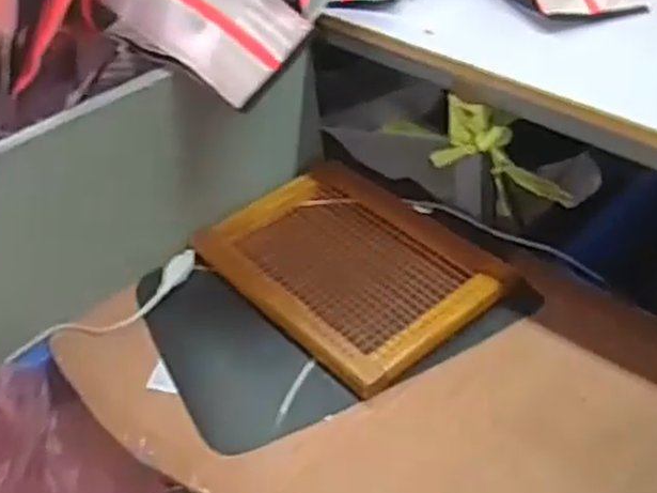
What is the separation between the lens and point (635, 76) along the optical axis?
110.8cm

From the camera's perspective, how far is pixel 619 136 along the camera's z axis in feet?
2.588

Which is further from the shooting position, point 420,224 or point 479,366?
point 420,224

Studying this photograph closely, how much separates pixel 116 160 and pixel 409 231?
35.7 cm

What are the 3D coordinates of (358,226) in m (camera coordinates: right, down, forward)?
(0.037, -0.026, 1.029)

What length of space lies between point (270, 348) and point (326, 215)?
179mm

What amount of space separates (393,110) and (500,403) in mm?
686

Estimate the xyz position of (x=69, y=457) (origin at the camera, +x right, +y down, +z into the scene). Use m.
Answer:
(-0.269, 0.218, 0.885)

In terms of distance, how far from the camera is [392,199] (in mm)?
1048

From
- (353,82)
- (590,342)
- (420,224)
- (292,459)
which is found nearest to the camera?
(292,459)

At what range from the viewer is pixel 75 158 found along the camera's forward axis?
0.890 metres

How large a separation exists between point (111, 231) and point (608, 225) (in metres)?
0.675

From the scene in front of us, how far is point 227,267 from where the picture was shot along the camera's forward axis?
3.269 ft

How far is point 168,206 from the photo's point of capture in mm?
990

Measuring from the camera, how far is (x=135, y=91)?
35.61 inches

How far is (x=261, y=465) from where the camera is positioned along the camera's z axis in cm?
80.7

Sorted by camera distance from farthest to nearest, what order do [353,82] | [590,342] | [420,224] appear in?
1. [353,82]
2. [420,224]
3. [590,342]

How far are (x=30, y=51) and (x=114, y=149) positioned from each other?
19.7cm

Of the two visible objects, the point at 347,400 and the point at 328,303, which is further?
the point at 328,303

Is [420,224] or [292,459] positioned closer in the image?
[292,459]

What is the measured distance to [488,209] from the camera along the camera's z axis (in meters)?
1.007

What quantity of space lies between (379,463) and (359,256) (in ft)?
0.924

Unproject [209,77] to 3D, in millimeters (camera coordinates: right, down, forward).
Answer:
(-132, -188, 906)
